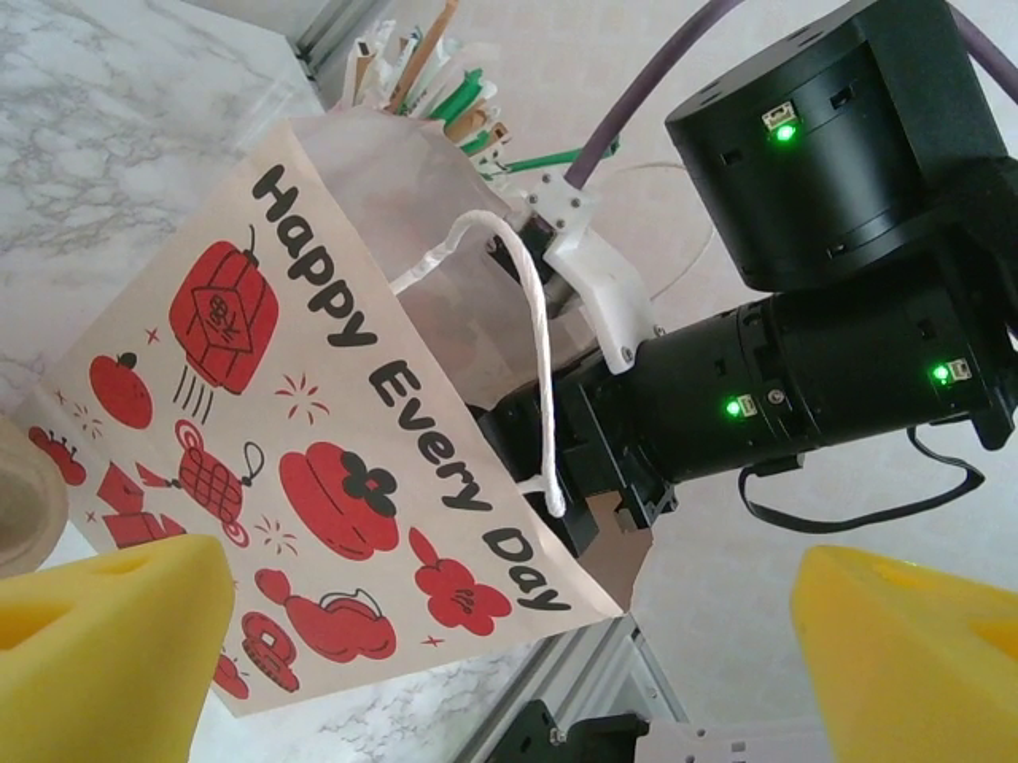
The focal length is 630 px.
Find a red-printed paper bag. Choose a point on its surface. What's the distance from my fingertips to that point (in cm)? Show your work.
Where the fingertips would meet: pixel (513, 573), depth ≈ 9.5 cm
Red-printed paper bag: pixel (256, 401), depth ≈ 24.3 cm
Forward = object depth − fingertip depth = 24.3 − 9.5 = 14.8 cm
Right of the fingertips ≈ -9.9 cm
Down from the fingertips ≈ -2.1 cm
Straight-line distance = √(forward² + right² + down²) = √(14.8² + (-9.9)² + (-2.1)²) = 17.9 cm
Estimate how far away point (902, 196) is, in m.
0.164
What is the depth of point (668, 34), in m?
0.588
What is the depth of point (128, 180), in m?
0.459
